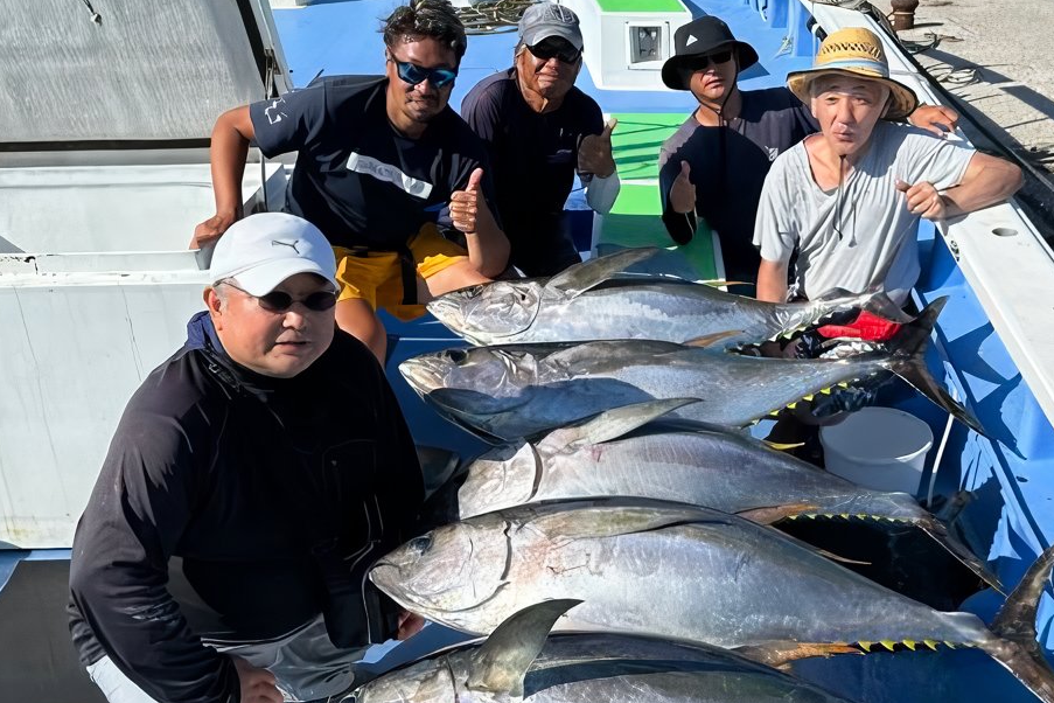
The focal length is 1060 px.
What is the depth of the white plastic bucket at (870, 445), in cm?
322.7
